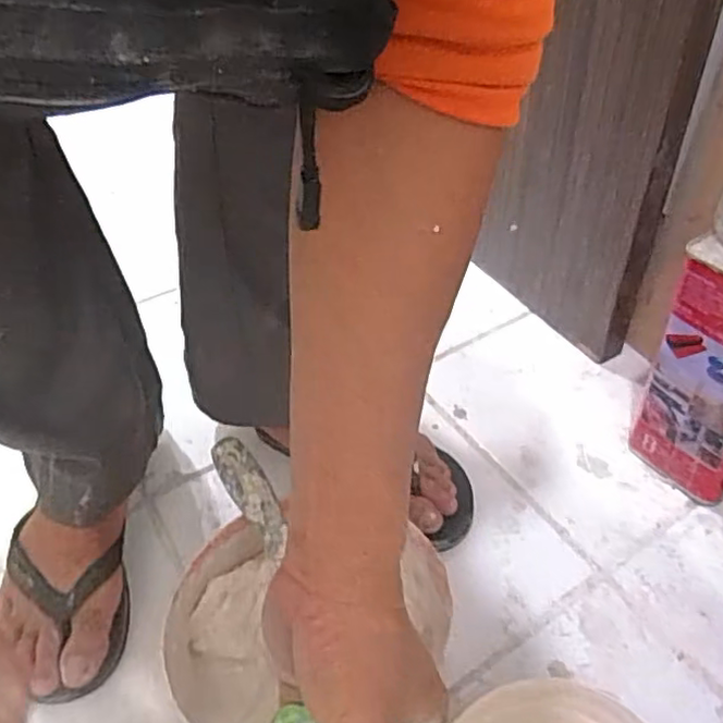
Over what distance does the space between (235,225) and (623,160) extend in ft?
1.247

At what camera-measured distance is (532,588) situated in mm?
601

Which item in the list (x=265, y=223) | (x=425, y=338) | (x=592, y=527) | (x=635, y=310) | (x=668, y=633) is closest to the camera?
(x=425, y=338)

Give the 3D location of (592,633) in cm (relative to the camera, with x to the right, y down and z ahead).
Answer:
(18.9, 22.0, 56.5)

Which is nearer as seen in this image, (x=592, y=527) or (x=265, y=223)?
(x=265, y=223)

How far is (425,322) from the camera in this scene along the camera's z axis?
0.981 feet

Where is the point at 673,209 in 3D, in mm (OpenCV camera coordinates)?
(326, -159, 688)

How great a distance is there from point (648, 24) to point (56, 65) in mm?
539

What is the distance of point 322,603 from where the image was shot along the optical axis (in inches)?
11.88

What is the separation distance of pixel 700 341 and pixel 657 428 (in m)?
0.119

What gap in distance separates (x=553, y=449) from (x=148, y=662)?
0.414 meters

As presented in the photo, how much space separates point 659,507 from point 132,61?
2.056 feet

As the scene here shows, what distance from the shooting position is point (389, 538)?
1.001 feet

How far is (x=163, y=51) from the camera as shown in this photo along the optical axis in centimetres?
18.7

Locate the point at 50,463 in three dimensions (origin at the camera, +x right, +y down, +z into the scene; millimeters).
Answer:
(-231, 74, 534)

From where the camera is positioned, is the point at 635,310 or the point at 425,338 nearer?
the point at 425,338

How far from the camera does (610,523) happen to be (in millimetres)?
641

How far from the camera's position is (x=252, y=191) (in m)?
0.493

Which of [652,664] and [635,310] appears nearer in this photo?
[652,664]

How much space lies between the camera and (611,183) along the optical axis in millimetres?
663

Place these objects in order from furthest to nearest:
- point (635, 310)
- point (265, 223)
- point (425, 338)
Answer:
1. point (635, 310)
2. point (265, 223)
3. point (425, 338)

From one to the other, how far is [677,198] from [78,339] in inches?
22.88

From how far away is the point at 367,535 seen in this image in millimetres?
301
